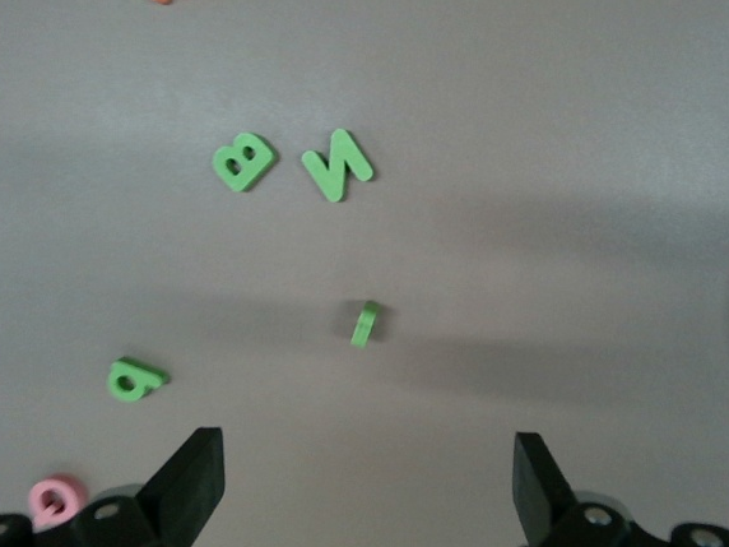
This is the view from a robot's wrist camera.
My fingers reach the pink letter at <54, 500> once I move 222 millimetres to the left, 107 millimetres down and 155 millimetres forward.
